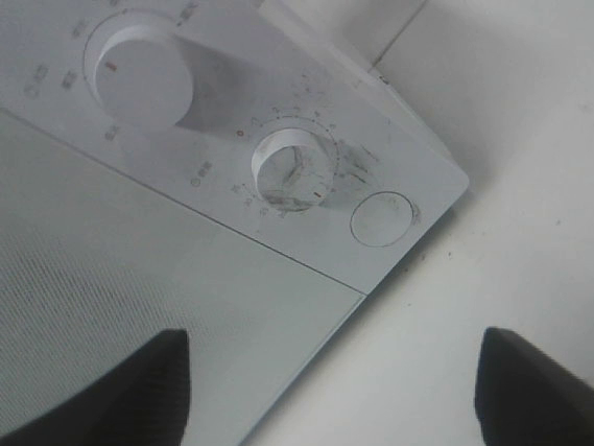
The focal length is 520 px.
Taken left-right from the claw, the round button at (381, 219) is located 1.1 in to the right.
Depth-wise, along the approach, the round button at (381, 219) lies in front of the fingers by 6.5 in.
